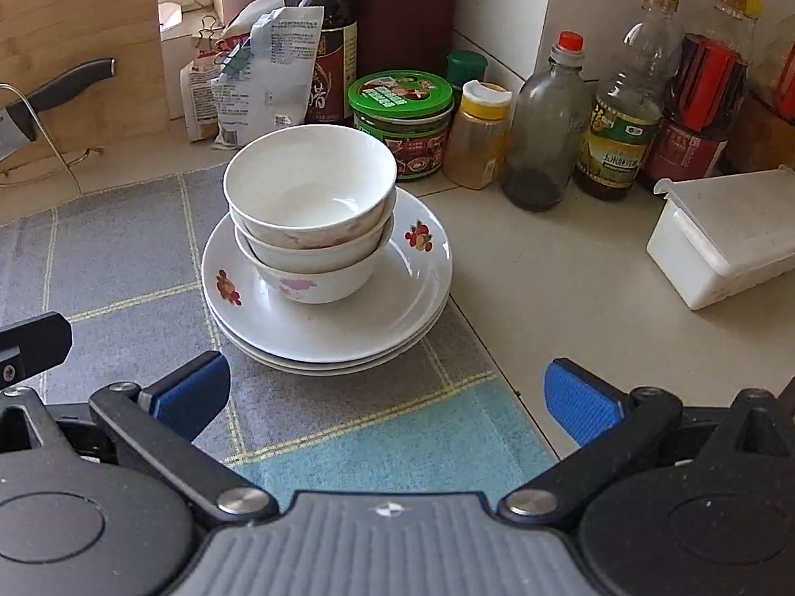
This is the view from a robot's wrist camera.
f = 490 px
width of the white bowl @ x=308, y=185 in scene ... 111 millimeters
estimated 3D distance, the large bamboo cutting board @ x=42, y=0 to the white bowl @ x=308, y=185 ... 348 millimeters
